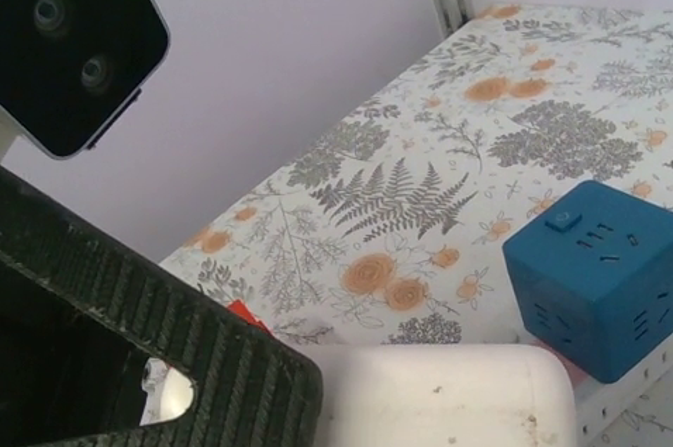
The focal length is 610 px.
Is the small blue block at 599,259 narrower than a width of 14 centimetres? Yes or no?
yes
In this wrist photo, which way must the small blue block at 599,259 be shifted sideways to sit at the horizontal centre?
left
